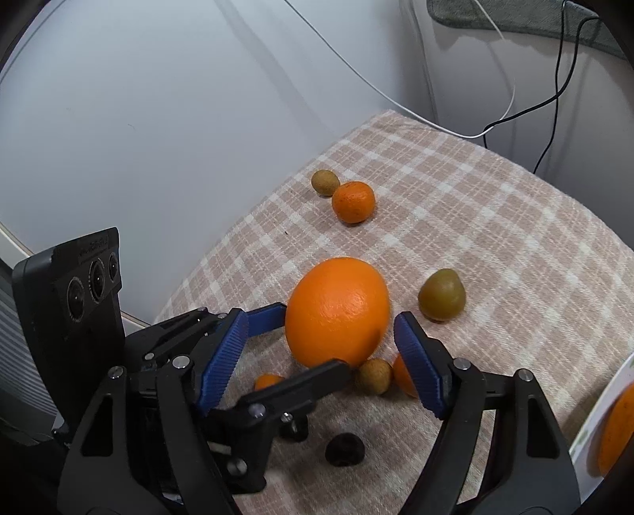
| pixel (263, 335) camera range | 19.2 centimetres. |
| farther of pixel (410, 272) and pixel (411, 87) | Pixel (411, 87). |
| estimated 3D distance, pixel (410, 272) to pixel (288, 446) | 16.1 centimetres. |
